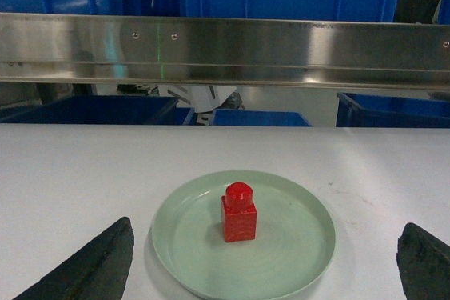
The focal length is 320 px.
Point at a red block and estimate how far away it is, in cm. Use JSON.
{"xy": [239, 213], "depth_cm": 30.4}
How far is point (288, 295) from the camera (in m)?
0.254
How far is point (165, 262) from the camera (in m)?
0.285
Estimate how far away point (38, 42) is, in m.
0.465
